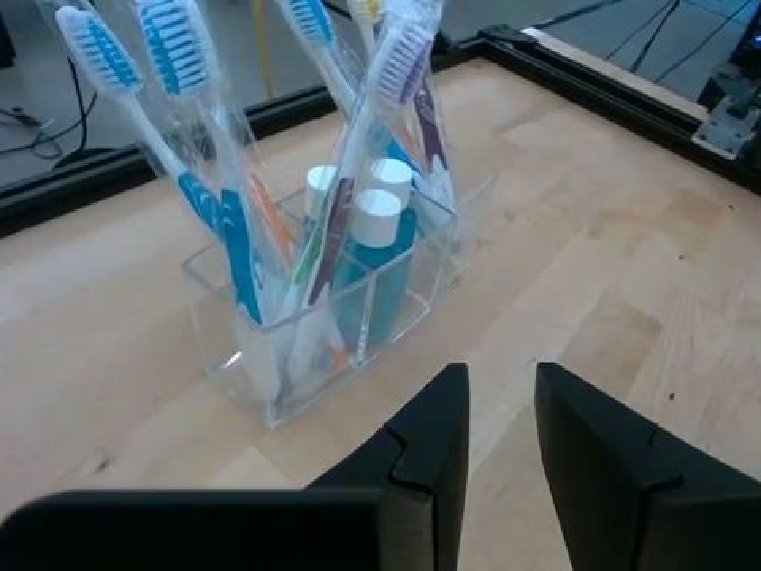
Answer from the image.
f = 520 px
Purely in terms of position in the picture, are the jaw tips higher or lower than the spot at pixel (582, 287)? lower
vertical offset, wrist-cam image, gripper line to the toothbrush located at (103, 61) up: 7.0 cm
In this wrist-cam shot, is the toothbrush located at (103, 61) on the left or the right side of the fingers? left
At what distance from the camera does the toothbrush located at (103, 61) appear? 17.7 cm
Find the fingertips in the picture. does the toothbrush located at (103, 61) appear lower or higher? higher
